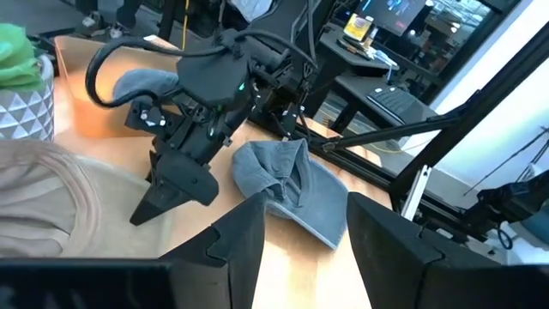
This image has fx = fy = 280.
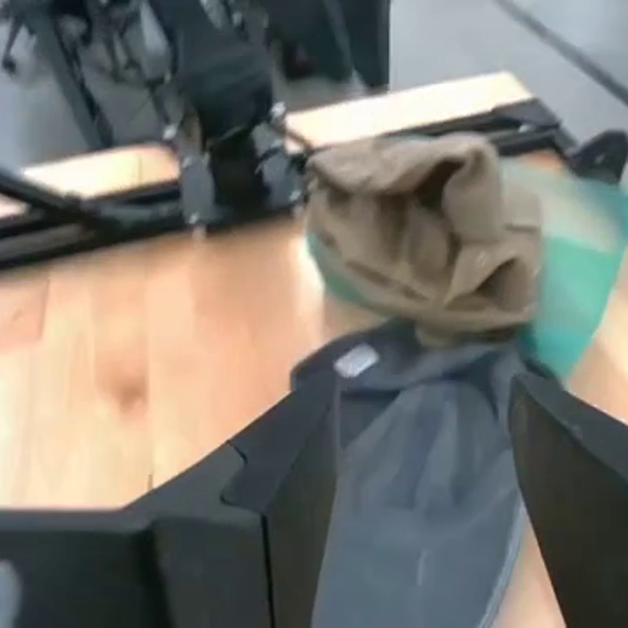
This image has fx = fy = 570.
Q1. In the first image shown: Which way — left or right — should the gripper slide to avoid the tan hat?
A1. Right

